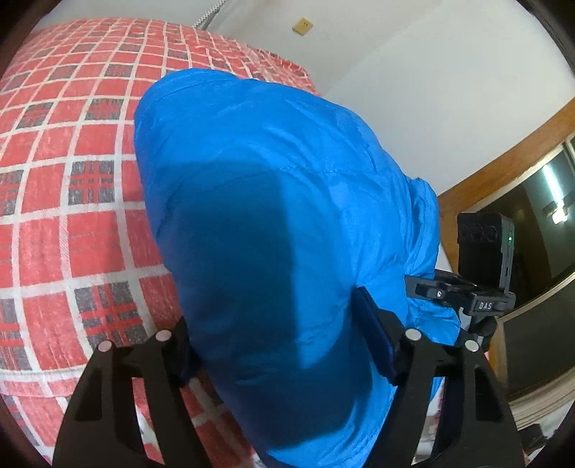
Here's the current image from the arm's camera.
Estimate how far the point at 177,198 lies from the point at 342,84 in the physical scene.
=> 158.9 centimeters.
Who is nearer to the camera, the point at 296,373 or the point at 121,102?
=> The point at 296,373.
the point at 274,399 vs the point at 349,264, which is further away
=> The point at 349,264.
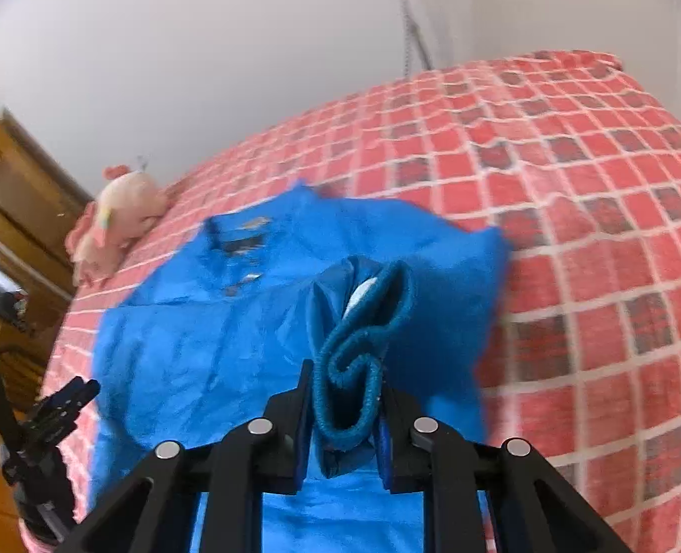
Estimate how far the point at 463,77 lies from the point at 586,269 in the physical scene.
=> 39.5 centimeters.
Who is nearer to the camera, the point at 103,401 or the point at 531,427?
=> The point at 531,427.
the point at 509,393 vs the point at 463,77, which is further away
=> The point at 463,77.
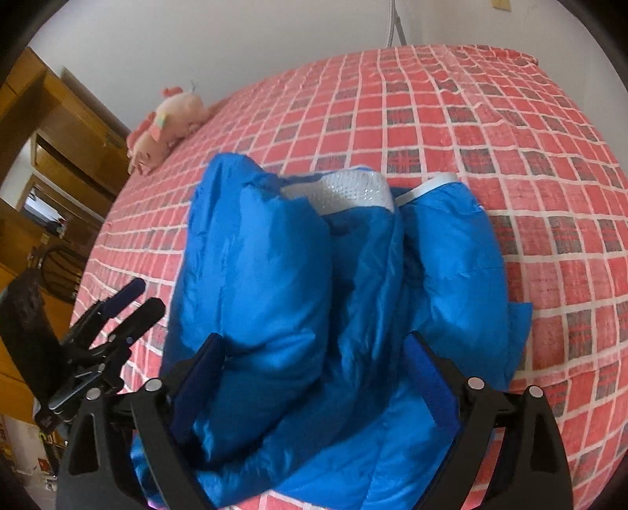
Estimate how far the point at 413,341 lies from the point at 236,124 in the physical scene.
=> 56.7 centimeters.
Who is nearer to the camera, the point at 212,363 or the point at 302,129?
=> The point at 212,363.
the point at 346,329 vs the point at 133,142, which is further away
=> The point at 133,142.
